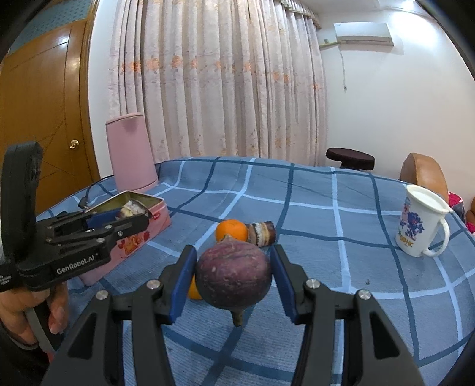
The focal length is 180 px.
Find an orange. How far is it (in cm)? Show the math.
Position in the image: (234, 228)
Endpoints: (215, 230), (247, 230)
Apparent size = 247 - 215 = 32 px
Actual size ≈ 4.5 cm
Distance from the camera = focal length * actual size / apparent size = 180 * 4.5 / 32 = 25.3 cm
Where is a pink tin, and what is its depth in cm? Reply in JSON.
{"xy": [127, 246], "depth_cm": 24.1}
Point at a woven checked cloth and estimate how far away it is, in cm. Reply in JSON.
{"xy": [335, 220], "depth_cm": 29.3}
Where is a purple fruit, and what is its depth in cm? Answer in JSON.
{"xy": [233, 276], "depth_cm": 9.1}
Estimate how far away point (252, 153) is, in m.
1.505
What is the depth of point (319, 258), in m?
0.219
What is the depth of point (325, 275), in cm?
18.9
